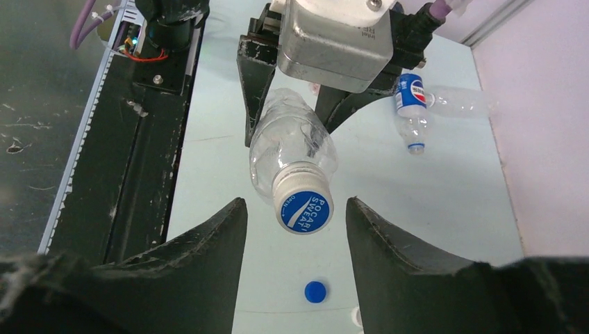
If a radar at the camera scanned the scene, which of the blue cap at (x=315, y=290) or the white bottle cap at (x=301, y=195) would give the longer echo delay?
The blue cap.

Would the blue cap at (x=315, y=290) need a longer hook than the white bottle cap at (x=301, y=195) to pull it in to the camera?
Yes.

